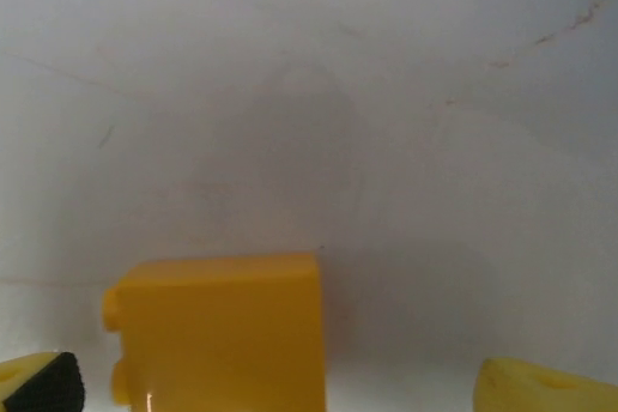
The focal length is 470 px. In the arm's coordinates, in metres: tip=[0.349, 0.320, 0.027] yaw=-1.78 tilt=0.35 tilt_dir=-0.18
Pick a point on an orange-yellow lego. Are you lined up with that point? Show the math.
Orange-yellow lego: at (222, 332)
Spot straight below the gripper: (276, 377)
Error right in the picture ≈ -0.010 m
Error up in the picture ≈ 0.011 m
Picture right, in the arm's axes = (cos(yaw), sin(yaw)) = (cos(-1.78), sin(-1.78)) = (-0.208, -0.978)
Picture up, in the arm's axes = (-sin(yaw), cos(yaw)) = (0.978, -0.208)
Move = error right × picture right + error up × picture up = -0.010 × (-0.208, -0.978) + 0.011 × (0.978, -0.208) = (0.013, 0.007) m
Target = tip + move = (0.349, 0.320) + (0.013, 0.007) = (0.362, 0.327) m
Distance to move = √(0.013² + 0.007²) = 0.015 m
Lined up (within 0.02 m)? 0.015 < 0.02, so yes
